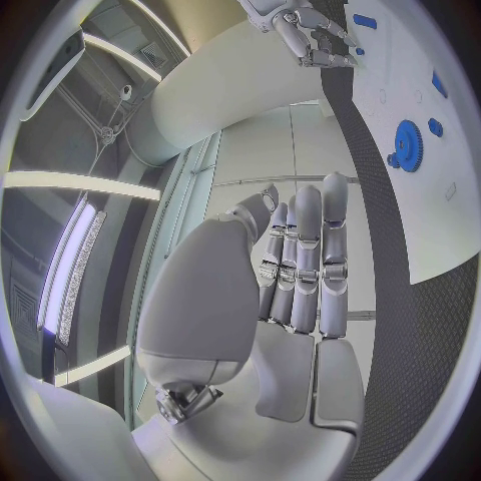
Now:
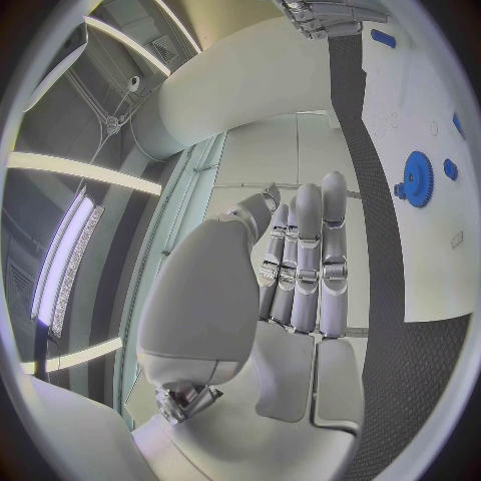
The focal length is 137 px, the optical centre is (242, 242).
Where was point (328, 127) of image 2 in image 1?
[321, 116]
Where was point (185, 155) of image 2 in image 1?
[182, 159]
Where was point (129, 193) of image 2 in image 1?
[129, 201]
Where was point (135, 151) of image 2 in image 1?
[132, 159]
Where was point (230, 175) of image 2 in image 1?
[228, 174]
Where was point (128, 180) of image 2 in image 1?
[127, 188]
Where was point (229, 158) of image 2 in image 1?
[226, 157]
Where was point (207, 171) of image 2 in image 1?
[205, 172]
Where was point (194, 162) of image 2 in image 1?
[191, 164]
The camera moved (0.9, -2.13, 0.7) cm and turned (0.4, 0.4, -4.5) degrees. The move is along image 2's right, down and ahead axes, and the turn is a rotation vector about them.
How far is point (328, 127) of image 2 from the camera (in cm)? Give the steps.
Match in image 1: (321, 116)
Lens distortion: too large to triangulate
Depth by eye ≈ 111.1 cm
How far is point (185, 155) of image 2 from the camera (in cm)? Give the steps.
Match in image 1: (182, 159)
Lens distortion: too large to triangulate
Depth by eye ≈ 175.7 cm
